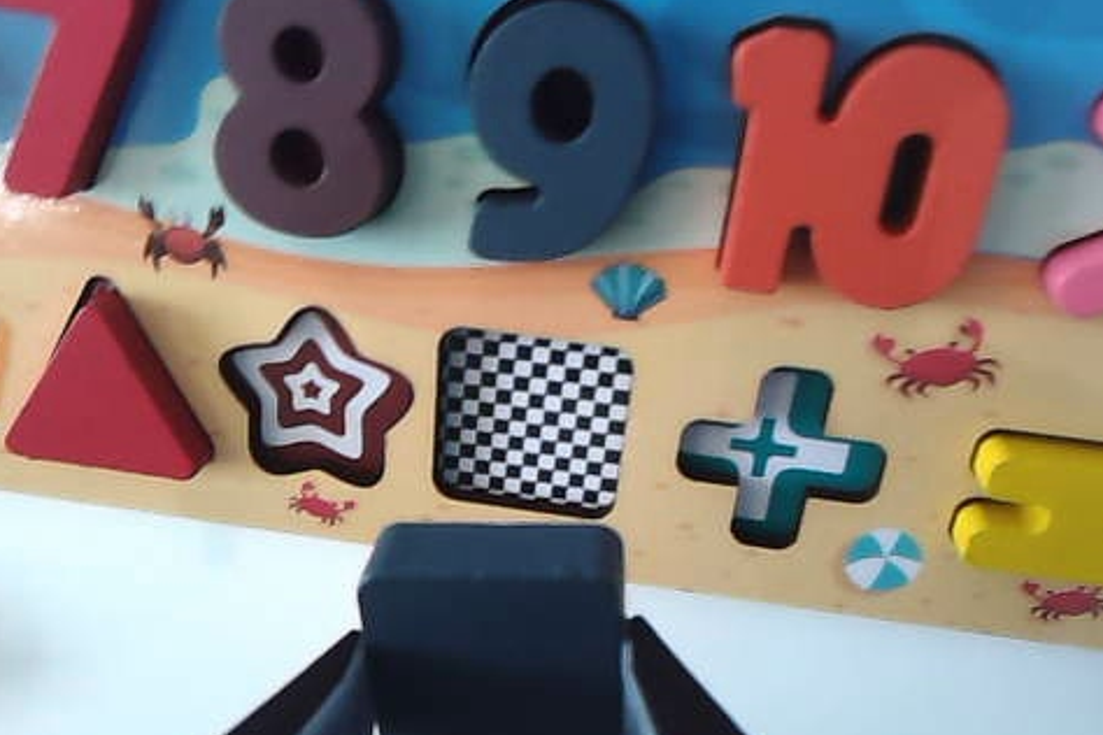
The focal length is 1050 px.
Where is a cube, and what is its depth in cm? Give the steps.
Location: (492, 645)
Opposite edges: (364, 651), (622, 651)
Span in the image = 622 - 364 = 258 px
Real span ≈ 2.9 cm
Distance from the camera = focal length · real span / span in the image = 1050 · 2.9 / 258 = 11.8 cm
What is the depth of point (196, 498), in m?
0.207
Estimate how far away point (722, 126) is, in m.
0.162
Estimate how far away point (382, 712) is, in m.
0.121
